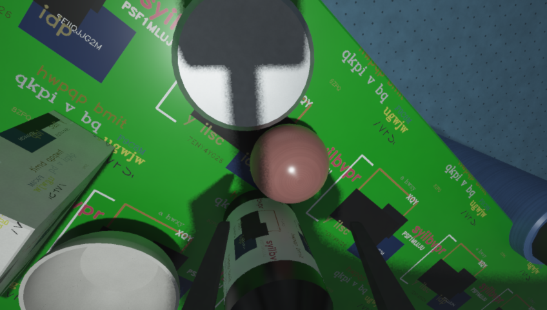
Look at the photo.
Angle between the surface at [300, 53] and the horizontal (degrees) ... 0
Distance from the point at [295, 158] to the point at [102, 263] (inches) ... 8
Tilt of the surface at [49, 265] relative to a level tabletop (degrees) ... 61
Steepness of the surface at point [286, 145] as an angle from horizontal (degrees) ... 50
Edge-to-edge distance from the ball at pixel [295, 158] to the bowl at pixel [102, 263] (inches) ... 3
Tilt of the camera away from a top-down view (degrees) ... 25
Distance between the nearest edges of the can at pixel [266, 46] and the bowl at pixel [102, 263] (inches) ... 4
